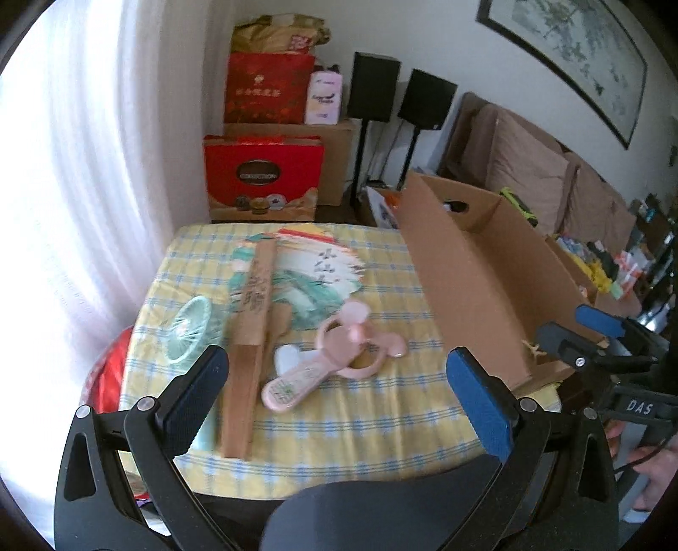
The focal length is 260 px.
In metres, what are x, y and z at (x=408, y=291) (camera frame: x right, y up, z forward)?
(0.105, -0.027, 0.378)

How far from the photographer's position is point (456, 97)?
88.9 cm

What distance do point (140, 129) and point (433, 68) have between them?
3.578 ft

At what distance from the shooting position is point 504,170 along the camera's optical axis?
81.1cm

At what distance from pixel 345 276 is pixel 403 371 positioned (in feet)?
0.509

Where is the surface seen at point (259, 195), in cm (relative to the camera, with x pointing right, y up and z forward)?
(-20.8, 21.1, 66.0)

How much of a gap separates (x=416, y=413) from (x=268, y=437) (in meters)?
0.157

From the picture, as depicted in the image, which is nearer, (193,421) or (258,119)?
(193,421)

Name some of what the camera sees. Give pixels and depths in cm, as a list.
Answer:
- painted folding fan (313, 279): 36.0 cm
- checked tablecloth (339, 424): 23.1 cm
- green fan (190, 326): 23.1 cm
- pink handheld fan (339, 359): 26.5 cm

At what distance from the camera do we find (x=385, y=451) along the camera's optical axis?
8.39 inches

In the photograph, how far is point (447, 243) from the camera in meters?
0.322

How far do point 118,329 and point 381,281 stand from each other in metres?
0.510

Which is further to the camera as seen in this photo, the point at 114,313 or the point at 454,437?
the point at 114,313

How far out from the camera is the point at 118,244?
31.1 centimetres

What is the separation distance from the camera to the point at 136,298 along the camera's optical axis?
0.395 m

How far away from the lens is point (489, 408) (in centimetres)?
6.6

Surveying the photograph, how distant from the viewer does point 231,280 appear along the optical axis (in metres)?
0.338
